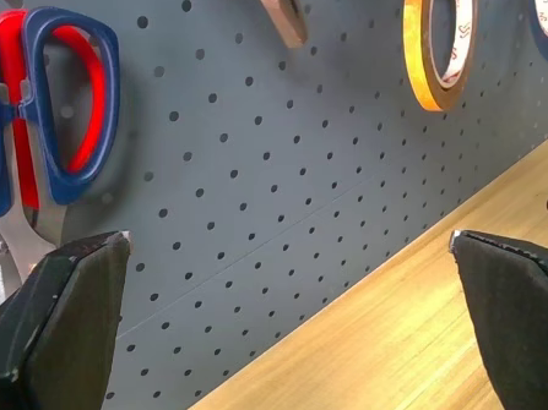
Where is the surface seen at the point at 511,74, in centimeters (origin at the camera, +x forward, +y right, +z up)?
(42.1, 20.4, 11.3)

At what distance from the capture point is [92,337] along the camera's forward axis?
0.263 feet

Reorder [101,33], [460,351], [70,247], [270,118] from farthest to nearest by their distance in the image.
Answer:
[460,351], [270,118], [101,33], [70,247]

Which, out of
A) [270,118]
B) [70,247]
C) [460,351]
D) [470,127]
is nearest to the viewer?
[70,247]

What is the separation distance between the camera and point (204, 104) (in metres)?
0.250

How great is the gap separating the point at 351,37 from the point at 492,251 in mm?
229

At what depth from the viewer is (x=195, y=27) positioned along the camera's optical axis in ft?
0.761

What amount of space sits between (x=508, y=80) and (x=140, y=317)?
357 millimetres

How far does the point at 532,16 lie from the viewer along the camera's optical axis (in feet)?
1.324

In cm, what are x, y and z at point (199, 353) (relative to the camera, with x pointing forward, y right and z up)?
(31.7, -4.9, -9.8)

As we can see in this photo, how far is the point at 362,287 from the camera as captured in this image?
1.283ft

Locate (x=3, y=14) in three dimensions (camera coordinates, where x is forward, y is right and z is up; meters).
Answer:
(0.181, -0.104, 0.074)

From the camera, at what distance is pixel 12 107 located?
0.174 metres

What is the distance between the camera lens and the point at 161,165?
0.816 feet

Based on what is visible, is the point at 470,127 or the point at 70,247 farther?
the point at 470,127

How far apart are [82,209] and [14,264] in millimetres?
41

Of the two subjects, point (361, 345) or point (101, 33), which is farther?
point (361, 345)

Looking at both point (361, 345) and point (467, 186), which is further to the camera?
point (467, 186)

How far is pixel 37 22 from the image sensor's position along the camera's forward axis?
0.169m

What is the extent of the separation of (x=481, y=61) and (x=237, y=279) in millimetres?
257

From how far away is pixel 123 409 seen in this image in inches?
11.75

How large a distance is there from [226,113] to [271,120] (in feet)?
0.106

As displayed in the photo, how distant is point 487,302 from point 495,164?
40.7 cm
